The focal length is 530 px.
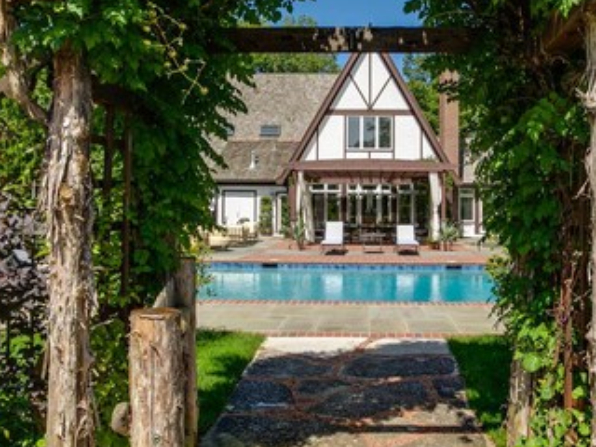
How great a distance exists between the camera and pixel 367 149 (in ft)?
72.5

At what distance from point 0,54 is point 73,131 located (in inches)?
21.8

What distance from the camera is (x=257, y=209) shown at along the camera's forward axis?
1031 inches

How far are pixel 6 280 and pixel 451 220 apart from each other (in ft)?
72.1

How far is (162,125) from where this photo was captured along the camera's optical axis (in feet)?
12.9

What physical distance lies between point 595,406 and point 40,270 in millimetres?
3547

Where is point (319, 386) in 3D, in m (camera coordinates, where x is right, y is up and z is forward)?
(0.27, -1.79, 5.90)

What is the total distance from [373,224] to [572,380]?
19899 mm

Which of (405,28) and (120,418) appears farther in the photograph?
(405,28)

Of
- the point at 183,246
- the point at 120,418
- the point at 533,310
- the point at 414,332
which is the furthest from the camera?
the point at 414,332

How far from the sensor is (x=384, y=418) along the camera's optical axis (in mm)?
5009

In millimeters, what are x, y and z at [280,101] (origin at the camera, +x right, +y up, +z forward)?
(-776, 6453, 27625)

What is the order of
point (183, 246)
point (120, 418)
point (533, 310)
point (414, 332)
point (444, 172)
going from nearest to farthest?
point (120, 418)
point (533, 310)
point (183, 246)
point (414, 332)
point (444, 172)

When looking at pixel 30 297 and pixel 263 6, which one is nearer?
pixel 30 297

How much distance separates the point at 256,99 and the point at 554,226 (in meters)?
25.2

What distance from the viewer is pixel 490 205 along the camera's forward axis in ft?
12.9

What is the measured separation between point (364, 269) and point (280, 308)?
24.8 feet

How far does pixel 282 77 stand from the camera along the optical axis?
27.8m

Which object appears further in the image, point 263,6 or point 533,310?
point 263,6

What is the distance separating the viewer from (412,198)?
73.7ft

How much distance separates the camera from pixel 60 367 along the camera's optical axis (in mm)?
3124

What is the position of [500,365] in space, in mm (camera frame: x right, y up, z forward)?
(2474, -1722, 6192)

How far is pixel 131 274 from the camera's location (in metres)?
3.92
